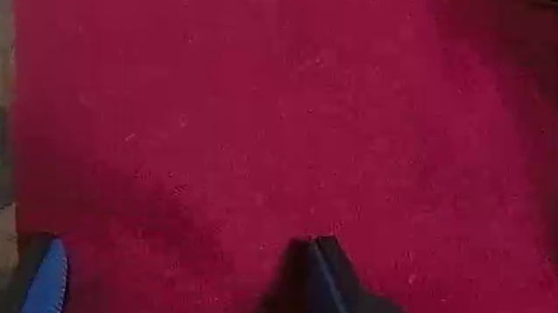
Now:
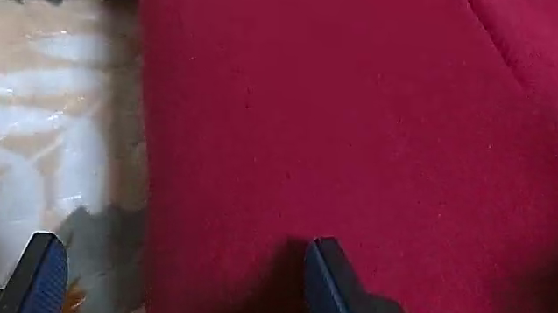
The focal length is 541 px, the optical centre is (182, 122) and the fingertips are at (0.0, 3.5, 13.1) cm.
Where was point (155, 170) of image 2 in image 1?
[32, 67]
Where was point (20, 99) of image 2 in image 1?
out of view
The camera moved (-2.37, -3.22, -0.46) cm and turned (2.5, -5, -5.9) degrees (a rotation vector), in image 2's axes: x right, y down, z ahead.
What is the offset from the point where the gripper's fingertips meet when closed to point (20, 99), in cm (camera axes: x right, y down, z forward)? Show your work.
Match in image 1: out of view, so can't triangulate
Depth by eye ≈ 19.5 cm
Right of the camera ≈ -6.0 cm
Down from the camera ≈ -0.9 cm
Offset = (right, down, depth) - fingertips = (-6.0, -0.9, 19.5) - (0.0, 3.5, 13.1) = (-6.0, -4.4, 6.4) cm
Between the fingers? no
